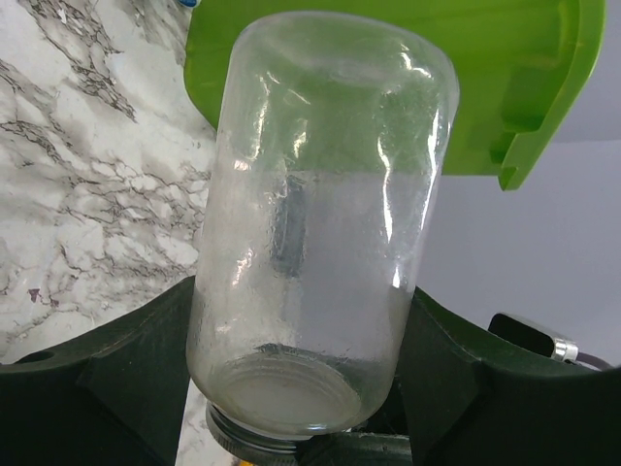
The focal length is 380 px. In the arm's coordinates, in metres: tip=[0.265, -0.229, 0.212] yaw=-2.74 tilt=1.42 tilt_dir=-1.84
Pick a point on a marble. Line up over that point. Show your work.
Marble: at (107, 143)
Going straight down, the gripper lands: left of the picture
Offset right in the picture ≈ 0.116 m
Offset up in the picture ≈ 0.099 m
Picture right, in the arm's axes = (cos(yaw), sin(yaw)) = (cos(-2.74), sin(-2.74)) = (-0.920, -0.391)
Picture up, in the arm's axes = (-sin(yaw), cos(yaw)) = (0.391, -0.920)
Move = offset right * picture right + offset up * picture up = 0.116 * (-0.920, -0.391) + 0.099 * (0.391, -0.920) = (-0.068, -0.136) m
Goal = tip + move = (0.265, -0.229) + (-0.068, -0.136) = (0.197, -0.365) m
Distance to move = sqrt((-0.068)^2 + (-0.136)^2) = 0.152 m
Lined up before moving (within 0.02 m)? 0.152 >= 0.02, so no
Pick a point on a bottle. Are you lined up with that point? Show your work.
Bottle: at (340, 104)
Going straight down, the gripper lands: left of the picture
Offset right in the picture ≈ -0.048 m (measured in the arm's xy plane; from this camera angle, the point appears right of the landing spot)
Offset up in the picture ≈ 0.052 m
Picture right, in the arm's axes = (cos(yaw), sin(yaw)) = (cos(-2.74), sin(-2.74)) = (-0.920, -0.391)
Picture up, in the arm's axes = (-sin(yaw), cos(yaw)) = (0.391, -0.920)
Move = offset right * picture right + offset up * picture up = -0.048 * (-0.920, -0.391) + 0.052 * (0.391, -0.920) = (0.064, -0.029) m
Goal = tip + move = (0.265, -0.229) + (0.064, -0.029) = (0.329, -0.258) m
Distance to move = sqrt(0.064^2 + (-0.029)^2) = 0.070 m
Lined up (within 0.02 m)? 0.070 >= 0.02, so no
